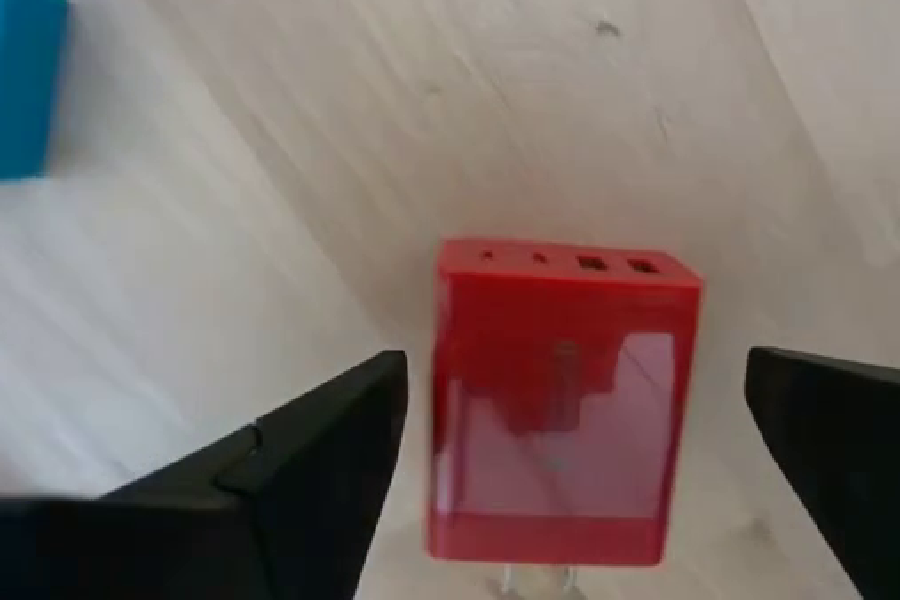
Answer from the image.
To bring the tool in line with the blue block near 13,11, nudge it left.
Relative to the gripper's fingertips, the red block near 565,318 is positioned 0.5 centimetres to the left, 1.8 centimetres up and 1.2 centimetres back.
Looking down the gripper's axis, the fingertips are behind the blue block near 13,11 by 0.6 centimetres.
